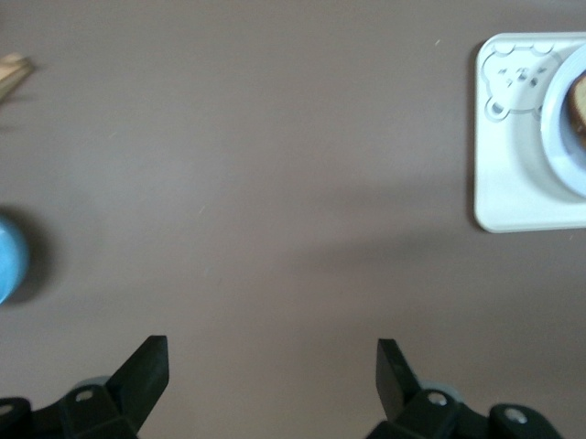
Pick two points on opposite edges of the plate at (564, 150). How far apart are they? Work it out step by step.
Real size ≈ 16.0 cm
Edges: (563, 62), (563, 183)
Size in pixels = 183 − 62 = 121 px
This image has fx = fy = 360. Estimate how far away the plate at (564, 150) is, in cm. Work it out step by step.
Distance = focal length × real size ÷ size in pixels = 360 × 16.0 ÷ 121 = 47.6 cm
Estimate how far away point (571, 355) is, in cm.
53.9
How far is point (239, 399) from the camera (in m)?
0.511
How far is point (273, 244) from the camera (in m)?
0.491
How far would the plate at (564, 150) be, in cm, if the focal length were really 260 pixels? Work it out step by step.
Distance = focal length × real size ÷ size in pixels = 260 × 16.0 ÷ 121 = 34.4 cm
